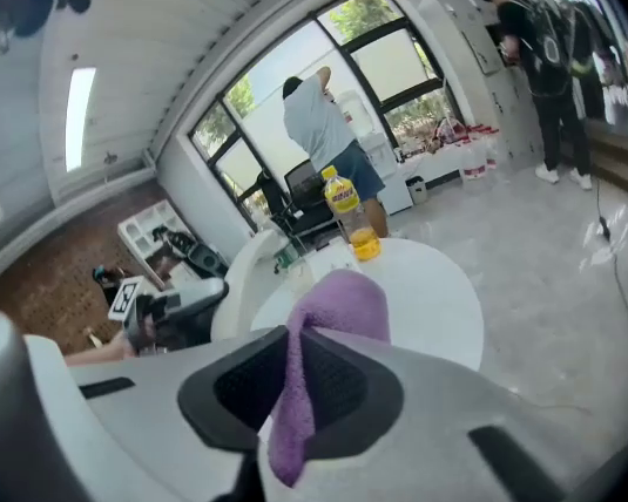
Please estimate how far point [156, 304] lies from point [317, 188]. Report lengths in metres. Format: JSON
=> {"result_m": 1.93}
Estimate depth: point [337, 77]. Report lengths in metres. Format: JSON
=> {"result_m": 1.60}
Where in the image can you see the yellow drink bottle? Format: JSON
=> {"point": [348, 214]}
